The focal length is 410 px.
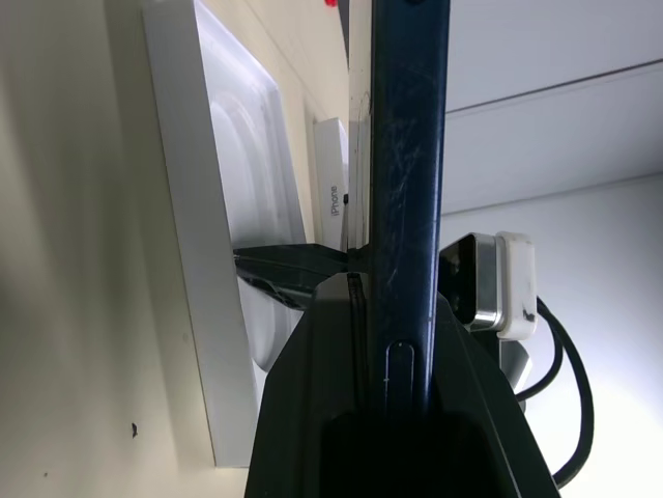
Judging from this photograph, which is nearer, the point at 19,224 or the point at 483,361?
the point at 483,361

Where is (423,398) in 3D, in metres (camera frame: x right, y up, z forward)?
(0.014, -0.022, 0.061)

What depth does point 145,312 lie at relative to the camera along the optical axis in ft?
0.460

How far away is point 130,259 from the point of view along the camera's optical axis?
13.7cm

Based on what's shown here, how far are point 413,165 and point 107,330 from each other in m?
0.109

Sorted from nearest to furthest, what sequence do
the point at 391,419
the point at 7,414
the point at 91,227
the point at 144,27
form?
the point at 391,419, the point at 7,414, the point at 91,227, the point at 144,27

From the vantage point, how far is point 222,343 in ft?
0.545

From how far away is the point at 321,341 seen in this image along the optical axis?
6.9cm

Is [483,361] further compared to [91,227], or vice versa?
[91,227]

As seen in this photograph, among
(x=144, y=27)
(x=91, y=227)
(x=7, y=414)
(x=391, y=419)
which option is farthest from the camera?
(x=144, y=27)

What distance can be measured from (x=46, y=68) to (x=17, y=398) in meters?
0.091

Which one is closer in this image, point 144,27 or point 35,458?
point 35,458

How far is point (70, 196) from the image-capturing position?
0.386ft

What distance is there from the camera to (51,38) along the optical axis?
0.121m

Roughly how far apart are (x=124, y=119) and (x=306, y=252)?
92 millimetres

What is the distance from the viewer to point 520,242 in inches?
7.21

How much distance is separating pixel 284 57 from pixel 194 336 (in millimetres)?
287

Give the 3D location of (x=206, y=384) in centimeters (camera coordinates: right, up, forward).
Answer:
(-5.1, -5.3, 16.6)

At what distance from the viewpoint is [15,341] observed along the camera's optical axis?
96mm

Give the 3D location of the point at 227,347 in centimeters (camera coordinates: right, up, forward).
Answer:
(-4.2, -3.8, 16.6)

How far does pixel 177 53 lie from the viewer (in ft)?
0.543

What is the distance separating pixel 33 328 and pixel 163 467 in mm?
66

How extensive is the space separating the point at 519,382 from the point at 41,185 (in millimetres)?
283
